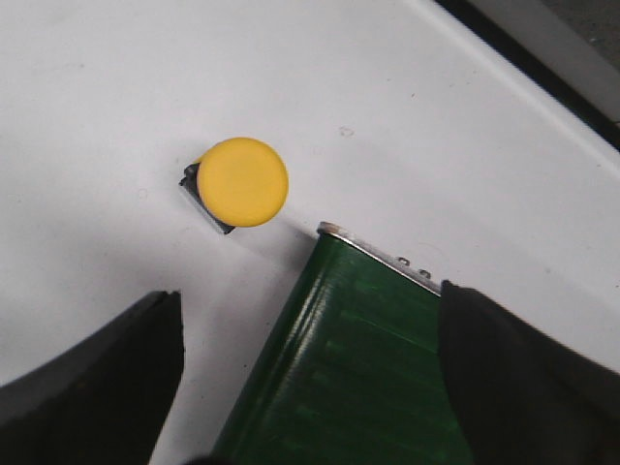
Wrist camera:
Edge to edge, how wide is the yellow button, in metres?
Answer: 0.038
